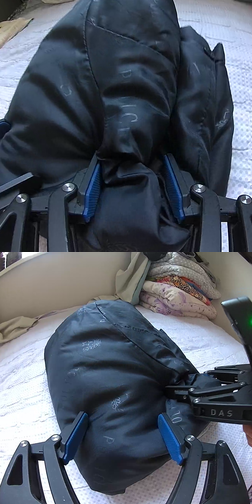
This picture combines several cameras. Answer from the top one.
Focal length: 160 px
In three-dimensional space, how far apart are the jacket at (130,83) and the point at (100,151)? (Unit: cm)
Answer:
4.9 cm
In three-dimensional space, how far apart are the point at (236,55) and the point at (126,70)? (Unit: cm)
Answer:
27.5 cm
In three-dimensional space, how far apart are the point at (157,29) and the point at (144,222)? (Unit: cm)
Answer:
13.9 cm
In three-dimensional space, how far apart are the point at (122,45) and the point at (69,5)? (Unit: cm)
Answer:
64.9 cm
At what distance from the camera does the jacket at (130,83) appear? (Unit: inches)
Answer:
4.3 in
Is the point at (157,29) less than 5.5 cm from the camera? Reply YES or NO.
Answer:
NO
